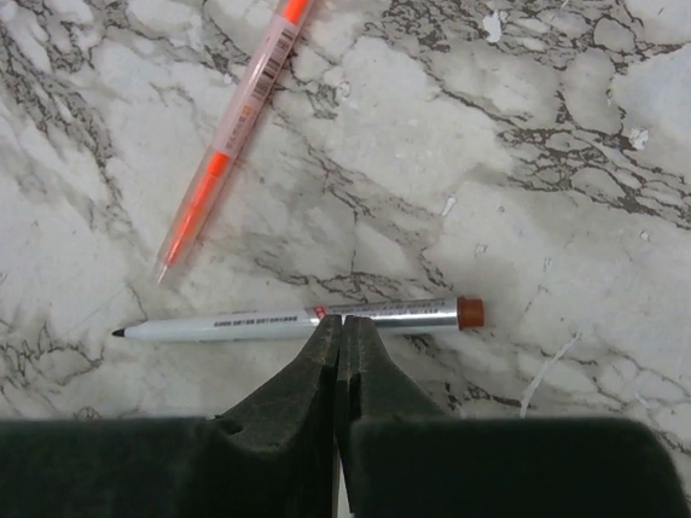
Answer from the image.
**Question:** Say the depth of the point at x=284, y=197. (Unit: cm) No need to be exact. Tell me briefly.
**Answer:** I'd say 18 centimeters.

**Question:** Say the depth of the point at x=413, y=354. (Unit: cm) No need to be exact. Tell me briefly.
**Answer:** I'd say 17 centimeters.

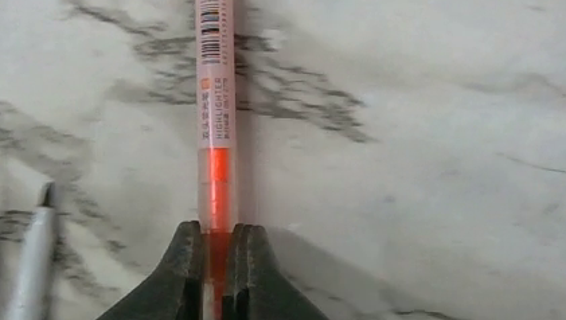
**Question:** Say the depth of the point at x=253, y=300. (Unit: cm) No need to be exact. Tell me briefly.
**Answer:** I'd say 9 centimeters.

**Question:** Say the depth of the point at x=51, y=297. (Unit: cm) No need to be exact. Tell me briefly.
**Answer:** I'd say 17 centimeters.

